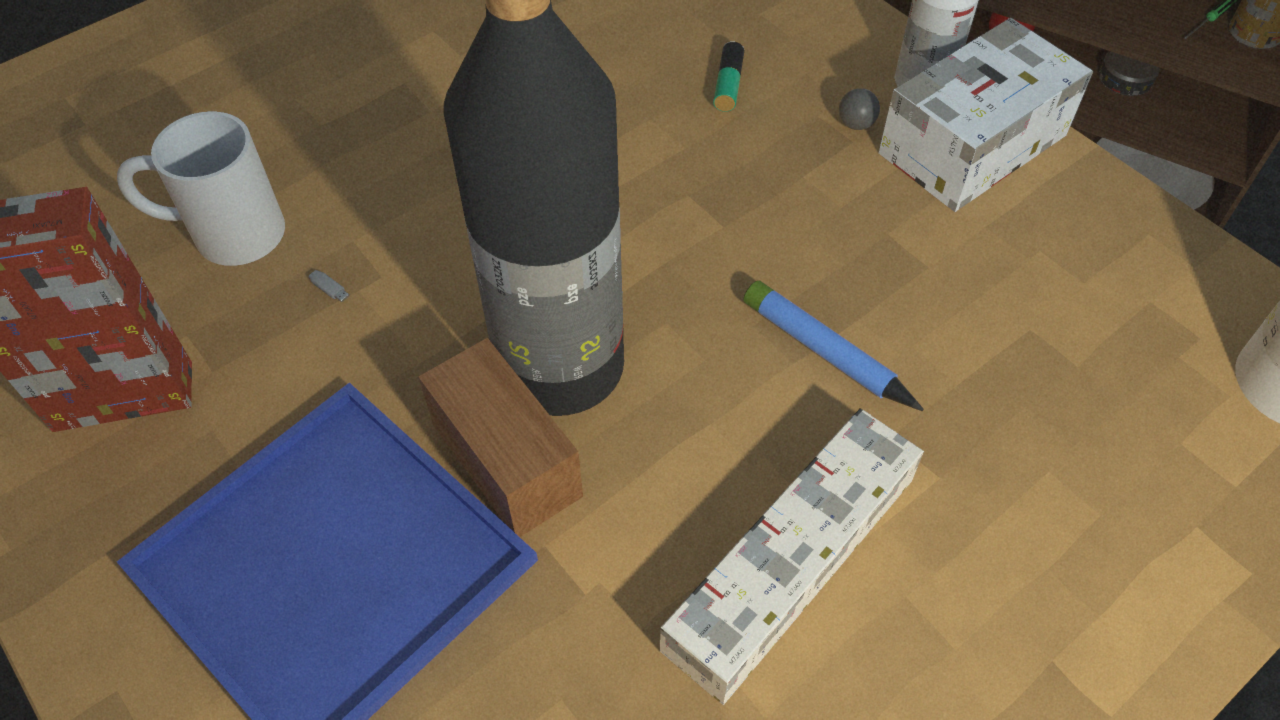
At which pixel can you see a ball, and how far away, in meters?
(859, 109), 0.856 meters

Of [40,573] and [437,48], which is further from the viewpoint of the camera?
[437,48]

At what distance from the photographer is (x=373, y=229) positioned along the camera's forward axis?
0.825 meters

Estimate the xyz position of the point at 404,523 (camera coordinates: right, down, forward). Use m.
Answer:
(-0.145, 0.101, 0.684)

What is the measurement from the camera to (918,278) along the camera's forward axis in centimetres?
79.5

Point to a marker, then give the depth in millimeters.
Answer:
(828,344), 741 millimeters

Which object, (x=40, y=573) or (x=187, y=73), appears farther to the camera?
(x=187, y=73)

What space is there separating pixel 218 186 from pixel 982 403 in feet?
1.741

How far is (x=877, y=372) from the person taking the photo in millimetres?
727

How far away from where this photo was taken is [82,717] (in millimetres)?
621

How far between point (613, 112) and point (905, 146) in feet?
1.151

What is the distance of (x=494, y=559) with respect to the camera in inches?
26.38

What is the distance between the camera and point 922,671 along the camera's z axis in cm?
63.2

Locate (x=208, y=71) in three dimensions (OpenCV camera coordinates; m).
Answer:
(-0.361, -0.241, 0.926)

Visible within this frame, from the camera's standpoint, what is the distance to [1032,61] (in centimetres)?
82.7

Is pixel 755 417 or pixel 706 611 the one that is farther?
pixel 755 417

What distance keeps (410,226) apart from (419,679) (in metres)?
0.346

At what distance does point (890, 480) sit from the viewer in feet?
2.158

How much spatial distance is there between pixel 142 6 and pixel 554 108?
62.5cm
